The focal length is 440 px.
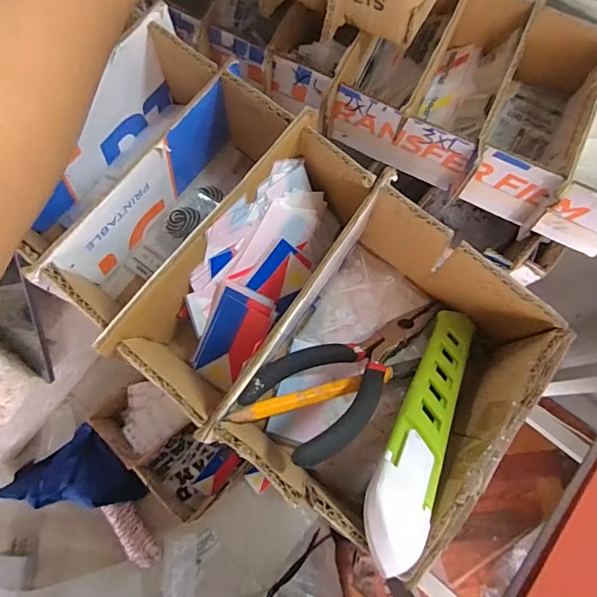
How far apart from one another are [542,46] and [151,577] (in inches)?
27.80

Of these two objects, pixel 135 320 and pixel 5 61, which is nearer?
pixel 5 61

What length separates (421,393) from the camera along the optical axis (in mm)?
237

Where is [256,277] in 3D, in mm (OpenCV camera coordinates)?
(-26, -14, 269)

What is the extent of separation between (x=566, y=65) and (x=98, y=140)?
408 millimetres

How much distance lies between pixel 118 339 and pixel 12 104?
11.0cm

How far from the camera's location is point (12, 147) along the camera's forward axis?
17.7cm

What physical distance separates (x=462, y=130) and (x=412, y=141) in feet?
0.157

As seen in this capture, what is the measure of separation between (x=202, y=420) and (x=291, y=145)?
0.158 metres

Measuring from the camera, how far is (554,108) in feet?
1.399

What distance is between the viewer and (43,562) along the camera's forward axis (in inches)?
21.96

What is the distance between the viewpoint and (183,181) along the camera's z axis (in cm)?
30.0

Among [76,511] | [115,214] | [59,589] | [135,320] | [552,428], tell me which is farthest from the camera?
[552,428]

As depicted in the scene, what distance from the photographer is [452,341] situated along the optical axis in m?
0.267

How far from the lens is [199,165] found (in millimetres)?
306

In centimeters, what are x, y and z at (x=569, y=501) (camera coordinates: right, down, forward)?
(28.7, 21.4, 46.9)

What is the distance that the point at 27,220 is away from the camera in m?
0.206

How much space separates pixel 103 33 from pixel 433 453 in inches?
10.47

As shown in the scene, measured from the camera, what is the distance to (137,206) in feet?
0.884

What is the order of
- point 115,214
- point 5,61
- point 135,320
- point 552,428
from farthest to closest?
point 552,428 → point 115,214 → point 135,320 → point 5,61

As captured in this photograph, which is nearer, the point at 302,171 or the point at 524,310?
the point at 524,310

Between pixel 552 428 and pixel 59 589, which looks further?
pixel 552 428

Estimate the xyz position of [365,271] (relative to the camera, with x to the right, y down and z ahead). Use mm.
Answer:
(47, -19, 303)
